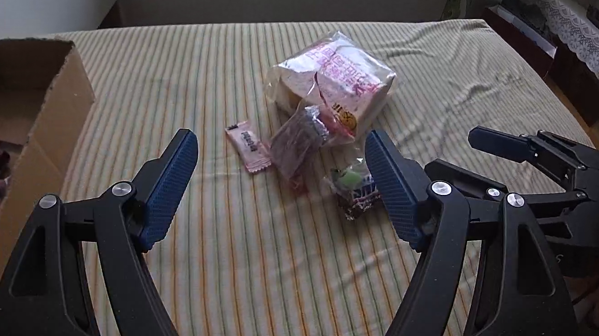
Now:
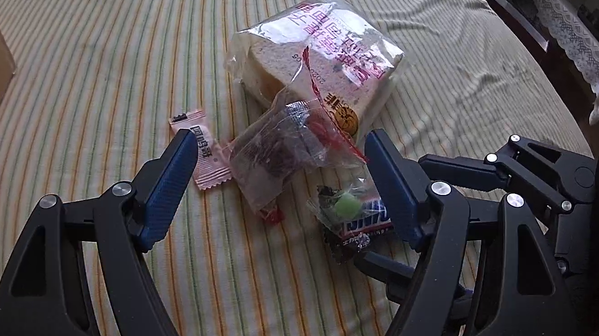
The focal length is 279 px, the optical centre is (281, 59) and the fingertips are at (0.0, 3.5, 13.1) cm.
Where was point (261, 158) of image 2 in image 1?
[291, 141]
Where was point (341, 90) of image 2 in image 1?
[344, 101]
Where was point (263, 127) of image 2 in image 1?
[290, 123]
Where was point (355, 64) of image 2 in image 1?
[354, 83]
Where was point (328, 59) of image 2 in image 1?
[334, 81]
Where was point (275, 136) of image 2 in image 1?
[298, 127]
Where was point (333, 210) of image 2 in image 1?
[341, 182]
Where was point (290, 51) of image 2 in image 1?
[308, 77]
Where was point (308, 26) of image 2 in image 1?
[320, 59]
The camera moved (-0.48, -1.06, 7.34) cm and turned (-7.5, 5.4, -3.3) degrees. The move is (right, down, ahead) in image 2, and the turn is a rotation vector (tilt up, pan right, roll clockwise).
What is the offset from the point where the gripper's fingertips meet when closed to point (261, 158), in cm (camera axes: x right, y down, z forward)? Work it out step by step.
Same point in image 1: (291, 141)
Lens distortion: small
Corrected for the turn = (291, 141) rotated by (7.5, -5.4, 3.3) degrees = (261, 102)
Disparity in y = 102 − 158 = -56 px
Pixels from centre = 102 − 59 = 43 px
Depth = (focal length × move down − pixels from centre × move ahead) / disparity = (279 × (-1.06) − 43 × 7.34) / (-56) = (-295.74 − 315.62) / (-56) = -611.36 / (-56) = 10.9 cm
Right of the camera = (x − centre x) × depth / focal length = (261 − 281) × 10.9 / 279 = -0.8 cm
Down from the camera = (y − centre y) × depth / focal length = (158 − 59) × 10.9 / 279 = 3.9 cm
Offset = (right, down, depth) − fingertips = (-0.8, 3.9, 10.9) − (0.0, 3.5, 13.1) = (-0.8, 0.4, -2.2) cm
Between the fingers? yes
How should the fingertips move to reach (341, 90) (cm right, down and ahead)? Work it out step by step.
Same point in image 1: (344, 101)
Lens distortion: small
Corrected for the turn = (344, 101) rotated by (7.5, -5.4, 3.3) degrees = (315, 66)
Disparity in x = 315 − 341 = -26 px
Pixels from centre = 315 − 281 = 34 px
Depth = (focal length × move right − pixels from centre × move ahead) / disparity = (279 × (-0.48) − 34 × 7.34) / (-26) = (-133.92 − 249.56) / (-26) = -383.48 / (-26) = 14.7 cm
Right of the camera = (x − centre x) × depth / focal length = (341 − 281) × 14.7 / 279 = 3.2 cm
Down from the camera = (y − centre y) × depth / focal length = (90 − 59) × 14.7 / 279 = 1.6 cm
Offset = (right, down, depth) − fingertips = (3.2, 1.6, 14.7) − (0.0, 3.5, 13.1) = (3.2, -1.9, 1.6) cm
Between the fingers? no
